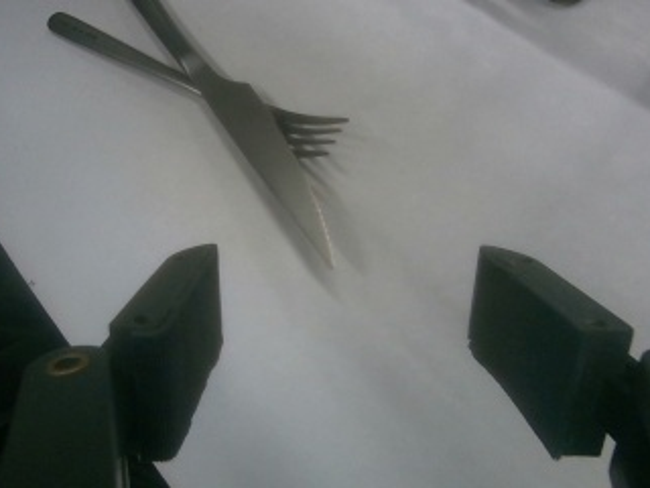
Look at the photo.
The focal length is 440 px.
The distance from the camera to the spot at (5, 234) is 20.3 cm.
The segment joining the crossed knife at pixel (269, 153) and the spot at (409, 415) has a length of 11.7 cm.
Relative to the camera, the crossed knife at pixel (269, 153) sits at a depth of 18.5 cm.
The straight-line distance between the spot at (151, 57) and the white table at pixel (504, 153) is 17.9 cm.
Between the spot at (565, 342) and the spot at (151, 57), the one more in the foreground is the spot at (565, 342).
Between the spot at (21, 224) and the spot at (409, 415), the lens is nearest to the spot at (409, 415).
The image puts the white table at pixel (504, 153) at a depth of 19.1 cm.
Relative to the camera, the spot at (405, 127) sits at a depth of 19.9 cm.
